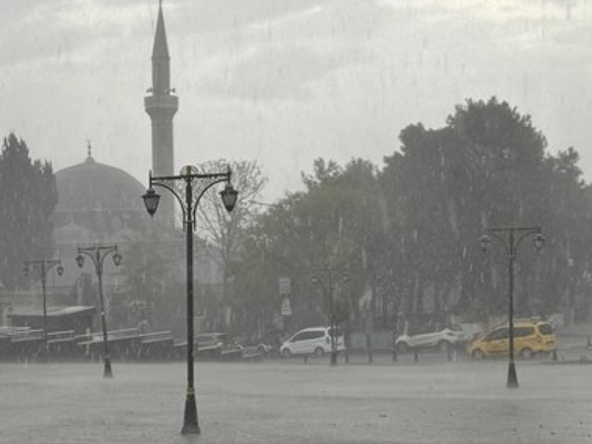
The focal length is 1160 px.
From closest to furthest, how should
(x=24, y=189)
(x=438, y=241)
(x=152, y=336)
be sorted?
(x=152, y=336) < (x=438, y=241) < (x=24, y=189)

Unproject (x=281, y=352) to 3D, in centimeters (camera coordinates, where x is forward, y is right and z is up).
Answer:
(5754, -73, -649)

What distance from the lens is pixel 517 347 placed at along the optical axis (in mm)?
52835

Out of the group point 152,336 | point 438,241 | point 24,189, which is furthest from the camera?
point 24,189

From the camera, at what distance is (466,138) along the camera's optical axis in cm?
6616

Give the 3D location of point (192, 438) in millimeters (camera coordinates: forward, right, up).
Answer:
(19326, -1741, -3654)

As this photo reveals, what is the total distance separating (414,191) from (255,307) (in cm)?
1112

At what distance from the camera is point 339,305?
62.7 metres

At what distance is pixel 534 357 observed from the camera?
5224 centimetres

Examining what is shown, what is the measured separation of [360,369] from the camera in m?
42.8

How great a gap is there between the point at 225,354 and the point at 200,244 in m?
21.5

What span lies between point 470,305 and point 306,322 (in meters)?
9.58

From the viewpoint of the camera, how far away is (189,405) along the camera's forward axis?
789 inches

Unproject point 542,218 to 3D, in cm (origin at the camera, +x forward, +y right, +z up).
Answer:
(6610, 1339, 9)

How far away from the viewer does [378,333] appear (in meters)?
62.1

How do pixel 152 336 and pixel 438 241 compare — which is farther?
pixel 438 241

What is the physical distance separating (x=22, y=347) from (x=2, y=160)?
109 feet

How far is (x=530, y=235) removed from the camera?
6348 cm

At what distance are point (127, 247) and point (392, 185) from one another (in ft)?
61.7

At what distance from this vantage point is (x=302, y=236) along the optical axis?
64.1 metres

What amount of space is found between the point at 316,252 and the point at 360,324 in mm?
5886
